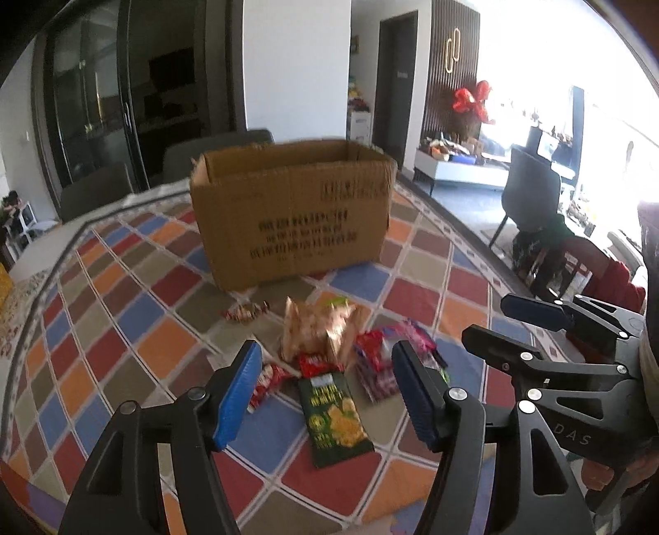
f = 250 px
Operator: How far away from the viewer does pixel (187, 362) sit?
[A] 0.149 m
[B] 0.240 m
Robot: [B]
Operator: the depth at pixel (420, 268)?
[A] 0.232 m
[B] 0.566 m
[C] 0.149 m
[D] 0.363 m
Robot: [D]
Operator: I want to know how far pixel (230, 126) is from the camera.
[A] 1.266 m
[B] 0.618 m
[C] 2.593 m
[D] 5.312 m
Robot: [A]
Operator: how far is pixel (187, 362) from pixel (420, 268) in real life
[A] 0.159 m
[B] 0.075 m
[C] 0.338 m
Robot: [C]
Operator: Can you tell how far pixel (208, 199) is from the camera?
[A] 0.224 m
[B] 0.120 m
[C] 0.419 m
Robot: [A]
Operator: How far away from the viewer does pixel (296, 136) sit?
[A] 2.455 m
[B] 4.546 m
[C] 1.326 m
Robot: [C]
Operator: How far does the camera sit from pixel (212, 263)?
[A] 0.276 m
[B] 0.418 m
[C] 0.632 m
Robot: [A]
